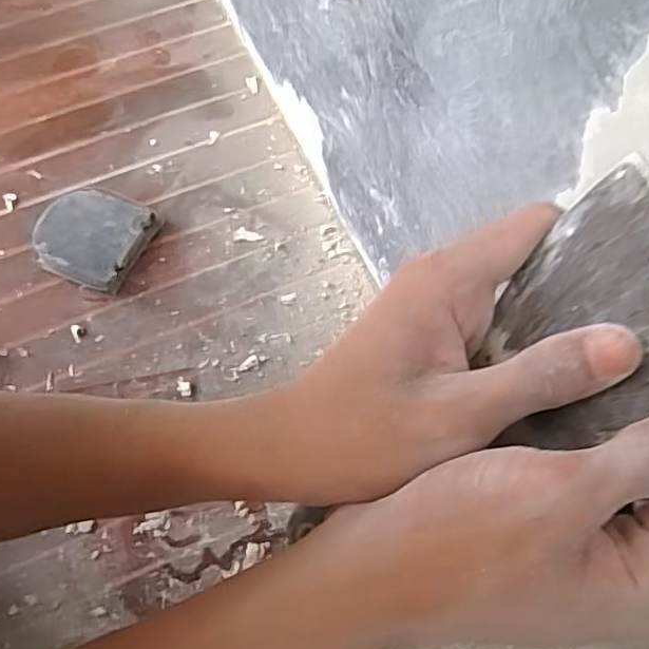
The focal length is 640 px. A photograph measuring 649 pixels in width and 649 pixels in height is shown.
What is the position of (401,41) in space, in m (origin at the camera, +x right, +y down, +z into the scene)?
(0.035, -0.126, 0.282)

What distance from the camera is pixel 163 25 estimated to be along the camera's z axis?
0.631 metres

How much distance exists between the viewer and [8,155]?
0.577 meters

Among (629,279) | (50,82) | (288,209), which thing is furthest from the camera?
(50,82)

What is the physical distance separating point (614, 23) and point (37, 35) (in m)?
0.616

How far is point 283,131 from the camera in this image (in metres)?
0.585

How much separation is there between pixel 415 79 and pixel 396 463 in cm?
18.2

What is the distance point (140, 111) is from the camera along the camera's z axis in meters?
0.595

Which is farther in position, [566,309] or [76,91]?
[76,91]

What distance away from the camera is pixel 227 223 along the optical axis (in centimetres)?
54.4

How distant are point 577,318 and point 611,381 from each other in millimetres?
22

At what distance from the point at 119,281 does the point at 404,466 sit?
0.388m

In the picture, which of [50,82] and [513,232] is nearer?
[513,232]

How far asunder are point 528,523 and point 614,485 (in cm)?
2.5

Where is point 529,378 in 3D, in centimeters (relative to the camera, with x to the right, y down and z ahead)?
(6.1, 1.6, 18.7)

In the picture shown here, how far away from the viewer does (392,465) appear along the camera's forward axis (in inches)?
7.57

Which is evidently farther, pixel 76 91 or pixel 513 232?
pixel 76 91

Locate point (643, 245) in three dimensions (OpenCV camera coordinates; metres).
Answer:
(0.093, -0.023, 0.182)

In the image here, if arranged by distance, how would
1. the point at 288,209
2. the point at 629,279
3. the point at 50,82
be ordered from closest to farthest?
the point at 629,279 < the point at 288,209 < the point at 50,82

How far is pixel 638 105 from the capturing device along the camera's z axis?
0.174m

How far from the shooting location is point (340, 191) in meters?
0.507

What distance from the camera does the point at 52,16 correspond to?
2.108ft

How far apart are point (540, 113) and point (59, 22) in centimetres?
58.7
